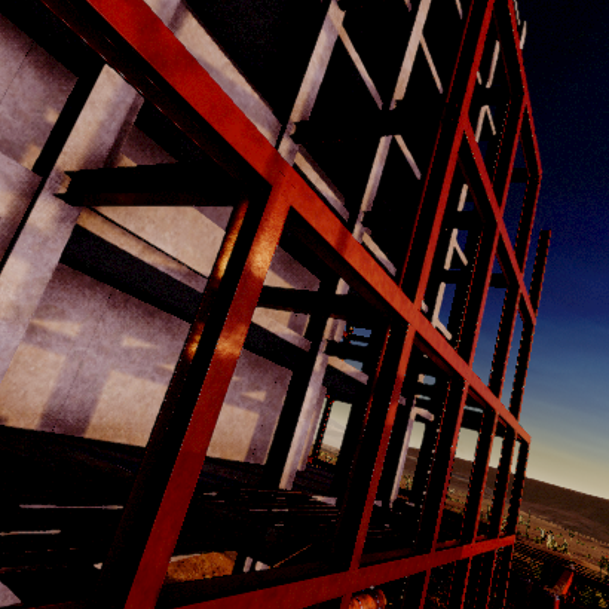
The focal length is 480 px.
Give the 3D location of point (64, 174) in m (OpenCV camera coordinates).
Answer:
(-3.38, -1.84, 6.71)

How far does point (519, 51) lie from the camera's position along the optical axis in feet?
38.2

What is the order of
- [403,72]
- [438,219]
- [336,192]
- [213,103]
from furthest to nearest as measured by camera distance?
[336,192], [403,72], [438,219], [213,103]

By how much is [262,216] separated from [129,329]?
954 centimetres

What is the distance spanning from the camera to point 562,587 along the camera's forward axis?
14.7 feet

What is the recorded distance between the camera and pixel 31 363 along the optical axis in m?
10.8

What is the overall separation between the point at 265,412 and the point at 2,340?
41.2 feet

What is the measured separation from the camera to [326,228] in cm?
527

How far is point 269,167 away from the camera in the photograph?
436cm

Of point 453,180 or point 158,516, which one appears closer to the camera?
point 158,516

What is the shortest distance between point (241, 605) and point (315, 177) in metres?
9.86

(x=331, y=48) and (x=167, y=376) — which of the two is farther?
(x=167, y=376)

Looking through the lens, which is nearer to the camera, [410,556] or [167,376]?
[410,556]

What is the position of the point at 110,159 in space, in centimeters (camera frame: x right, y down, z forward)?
(-302, -227, 741)

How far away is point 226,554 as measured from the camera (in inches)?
665

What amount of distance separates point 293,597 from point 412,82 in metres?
18.5

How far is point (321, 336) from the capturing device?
12963mm

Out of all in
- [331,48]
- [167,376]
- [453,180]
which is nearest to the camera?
[331,48]

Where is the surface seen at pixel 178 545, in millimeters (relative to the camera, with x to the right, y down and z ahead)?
(-1372, 2647, 5331)

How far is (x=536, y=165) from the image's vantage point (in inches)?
613

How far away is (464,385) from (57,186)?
350 inches

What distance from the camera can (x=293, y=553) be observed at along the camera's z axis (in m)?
6.17

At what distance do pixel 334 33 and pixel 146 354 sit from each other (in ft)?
32.2
